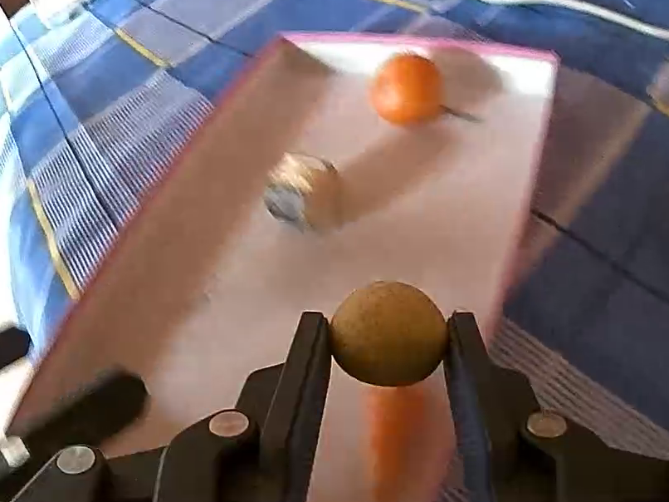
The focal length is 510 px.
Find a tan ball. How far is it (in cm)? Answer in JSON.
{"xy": [389, 336], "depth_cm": 10.6}
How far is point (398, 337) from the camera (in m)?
0.106
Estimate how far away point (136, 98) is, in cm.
37.9
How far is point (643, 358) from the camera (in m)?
0.179
